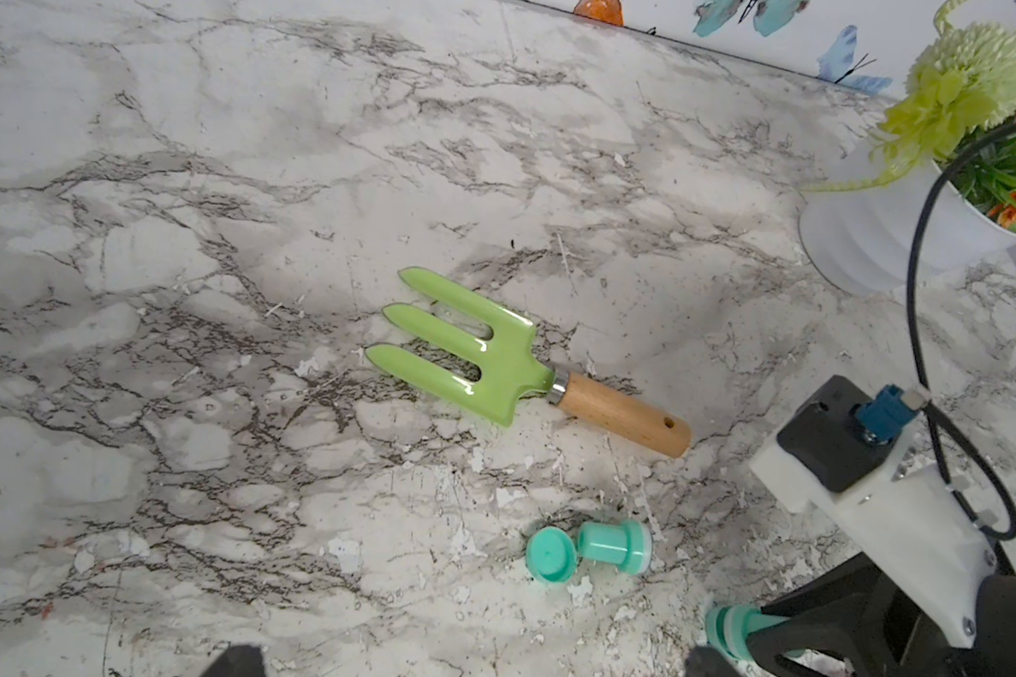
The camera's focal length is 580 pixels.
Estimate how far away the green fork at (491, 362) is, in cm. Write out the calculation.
Actual span ≈ 18.9 cm
Edge pixels: (383, 310), (681, 454)
Apparent span = √((681 - 383)² + (454 - 310)²) = 331 px
Depth = focal length × actual span / apparent span = 580 × 18.9 / 331 = 33.1 cm
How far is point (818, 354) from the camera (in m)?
0.451
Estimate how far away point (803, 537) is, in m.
0.374
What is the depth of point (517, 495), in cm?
31.5
